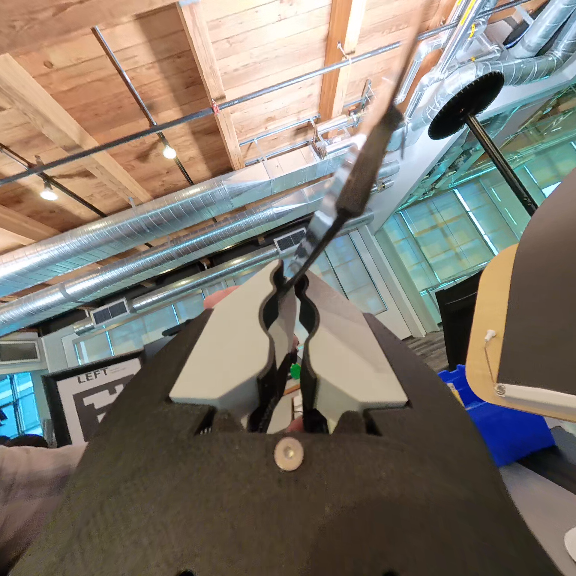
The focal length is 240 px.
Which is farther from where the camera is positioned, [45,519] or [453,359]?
[453,359]

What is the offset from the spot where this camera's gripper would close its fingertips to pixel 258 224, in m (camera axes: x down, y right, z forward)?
(-0.921, -0.439, 3.430)

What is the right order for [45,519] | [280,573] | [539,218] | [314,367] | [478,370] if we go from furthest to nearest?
1. [539,218]
2. [478,370]
3. [45,519]
4. [314,367]
5. [280,573]

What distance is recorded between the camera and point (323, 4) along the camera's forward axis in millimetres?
2032

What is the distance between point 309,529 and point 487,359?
39.8 centimetres

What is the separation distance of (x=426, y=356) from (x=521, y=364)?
392.8 cm

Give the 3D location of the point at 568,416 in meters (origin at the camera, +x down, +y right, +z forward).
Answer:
(0.119, 0.260, 0.224)

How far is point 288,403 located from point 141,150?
289.0cm

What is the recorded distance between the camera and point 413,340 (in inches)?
196.37

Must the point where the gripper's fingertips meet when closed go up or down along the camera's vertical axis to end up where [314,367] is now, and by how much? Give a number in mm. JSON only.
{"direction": "down", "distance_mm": 39}

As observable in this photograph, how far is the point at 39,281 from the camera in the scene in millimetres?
2865

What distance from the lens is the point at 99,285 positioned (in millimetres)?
3383

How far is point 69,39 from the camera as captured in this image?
1.643m

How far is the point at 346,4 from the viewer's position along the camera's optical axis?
1.909 metres

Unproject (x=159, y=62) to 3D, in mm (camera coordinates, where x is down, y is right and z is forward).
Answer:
(-1816, -1037, 1949)

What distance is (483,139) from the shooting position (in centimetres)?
142.6

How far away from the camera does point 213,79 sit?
1.931 metres

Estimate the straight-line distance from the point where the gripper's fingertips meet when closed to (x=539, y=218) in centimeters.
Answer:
43.4

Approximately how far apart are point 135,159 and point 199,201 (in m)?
0.784

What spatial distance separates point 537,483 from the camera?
34.8 centimetres

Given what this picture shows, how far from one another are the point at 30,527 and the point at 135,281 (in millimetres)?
3988

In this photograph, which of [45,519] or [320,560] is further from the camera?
[45,519]

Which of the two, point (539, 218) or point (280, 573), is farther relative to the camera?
point (539, 218)

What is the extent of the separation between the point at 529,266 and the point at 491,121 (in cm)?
444.9

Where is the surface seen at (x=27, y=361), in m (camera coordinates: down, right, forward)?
(1.432, -5.040, 4.680)

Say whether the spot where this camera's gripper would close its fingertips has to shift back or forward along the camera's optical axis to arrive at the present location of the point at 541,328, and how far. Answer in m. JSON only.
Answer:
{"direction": "forward", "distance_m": 0.126}

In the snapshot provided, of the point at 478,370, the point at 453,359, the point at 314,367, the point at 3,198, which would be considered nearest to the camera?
the point at 314,367
